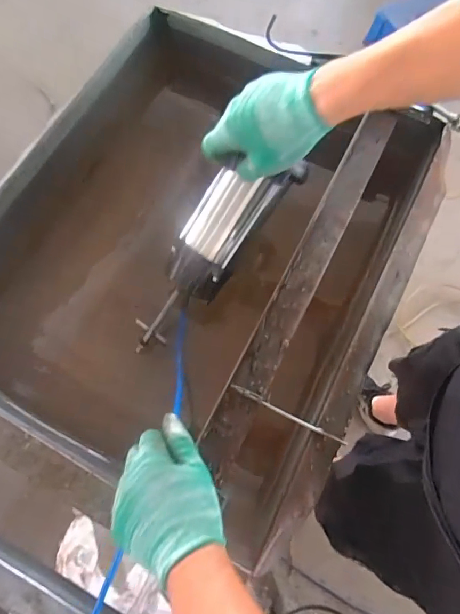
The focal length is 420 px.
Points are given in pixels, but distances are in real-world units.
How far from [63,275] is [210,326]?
29.7 cm

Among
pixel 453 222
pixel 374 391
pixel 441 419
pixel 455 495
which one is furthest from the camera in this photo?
pixel 453 222

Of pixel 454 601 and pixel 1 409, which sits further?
pixel 1 409

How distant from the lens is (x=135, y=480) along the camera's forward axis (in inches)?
15.40

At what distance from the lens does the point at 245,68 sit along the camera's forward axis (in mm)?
729

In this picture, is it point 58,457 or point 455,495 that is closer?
point 455,495

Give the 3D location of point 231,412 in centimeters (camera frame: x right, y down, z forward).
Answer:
(0.0, 12.7, 52.8)

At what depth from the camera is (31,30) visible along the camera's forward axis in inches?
61.56

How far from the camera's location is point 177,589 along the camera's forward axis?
0.344 meters

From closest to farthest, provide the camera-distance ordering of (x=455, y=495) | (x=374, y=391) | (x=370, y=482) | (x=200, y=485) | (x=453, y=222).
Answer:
(x=200, y=485)
(x=455, y=495)
(x=370, y=482)
(x=374, y=391)
(x=453, y=222)

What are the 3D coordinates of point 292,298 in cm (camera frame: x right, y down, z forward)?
(8.2, -1.3, 56.5)

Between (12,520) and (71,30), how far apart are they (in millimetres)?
1782

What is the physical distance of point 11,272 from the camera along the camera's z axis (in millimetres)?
731

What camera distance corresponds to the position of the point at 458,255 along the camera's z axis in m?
1.531

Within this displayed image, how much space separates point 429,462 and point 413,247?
283mm

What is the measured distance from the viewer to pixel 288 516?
0.494 meters

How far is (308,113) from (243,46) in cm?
43.1

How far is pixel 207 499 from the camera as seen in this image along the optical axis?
39.4 cm

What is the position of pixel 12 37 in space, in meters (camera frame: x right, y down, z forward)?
(-0.842, -1.044, 1.534)

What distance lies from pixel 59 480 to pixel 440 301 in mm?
1234

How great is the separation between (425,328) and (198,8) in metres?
1.621

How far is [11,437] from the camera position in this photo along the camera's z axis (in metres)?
0.500

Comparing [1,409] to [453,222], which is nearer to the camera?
[1,409]
